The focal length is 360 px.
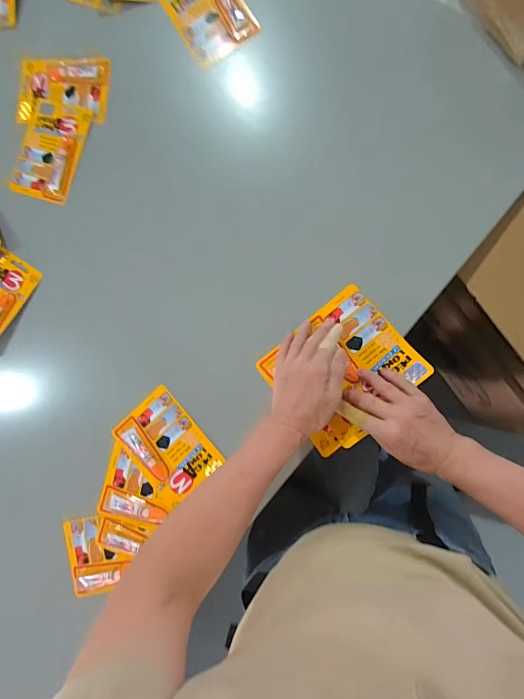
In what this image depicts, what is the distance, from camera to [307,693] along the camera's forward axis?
0.682ft

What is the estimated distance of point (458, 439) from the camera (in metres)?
0.43

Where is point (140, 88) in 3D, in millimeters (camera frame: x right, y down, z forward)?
(-200, -431, 593)

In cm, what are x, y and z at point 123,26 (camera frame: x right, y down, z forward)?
(-22.7, -53.0, 58.9)

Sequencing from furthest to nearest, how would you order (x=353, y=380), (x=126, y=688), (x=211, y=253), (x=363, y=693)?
1. (x=211, y=253)
2. (x=353, y=380)
3. (x=126, y=688)
4. (x=363, y=693)

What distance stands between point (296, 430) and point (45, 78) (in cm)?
69.6

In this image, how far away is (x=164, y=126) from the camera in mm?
622

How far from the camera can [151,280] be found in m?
0.72

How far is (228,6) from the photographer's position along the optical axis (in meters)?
0.56

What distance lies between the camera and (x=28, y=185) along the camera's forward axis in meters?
0.59

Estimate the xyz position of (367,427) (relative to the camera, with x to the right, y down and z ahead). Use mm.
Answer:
(131, 97, 445)

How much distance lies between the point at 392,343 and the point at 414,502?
0.863 ft

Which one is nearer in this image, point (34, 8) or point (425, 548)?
point (425, 548)

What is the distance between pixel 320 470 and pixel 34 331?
935mm

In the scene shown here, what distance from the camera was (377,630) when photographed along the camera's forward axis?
0.816ft

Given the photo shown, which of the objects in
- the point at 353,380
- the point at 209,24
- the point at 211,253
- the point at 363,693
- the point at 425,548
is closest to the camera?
the point at 363,693

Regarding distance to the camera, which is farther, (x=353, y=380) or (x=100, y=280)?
(x=100, y=280)

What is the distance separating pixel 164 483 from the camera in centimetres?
53.1

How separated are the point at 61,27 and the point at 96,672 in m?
0.87

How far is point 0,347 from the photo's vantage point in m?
0.58

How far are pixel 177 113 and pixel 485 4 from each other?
1.527ft

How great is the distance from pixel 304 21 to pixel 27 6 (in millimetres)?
471

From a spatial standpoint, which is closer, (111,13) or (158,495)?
(158,495)
